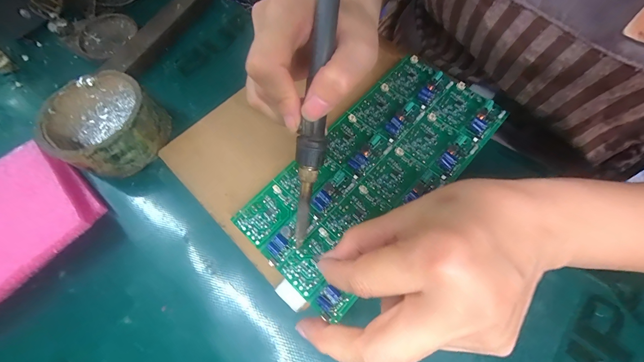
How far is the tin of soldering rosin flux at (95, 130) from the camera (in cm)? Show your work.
Edge pixels: (36, 123), (171, 123)
Real size ≈ 12.2 cm
Apparent size = 171 − 36 = 135 px
Focal length ≈ 270 px
Depth = focal length × real size ÷ apparent size = 270 × 12.2 ÷ 135 = 24.4 cm
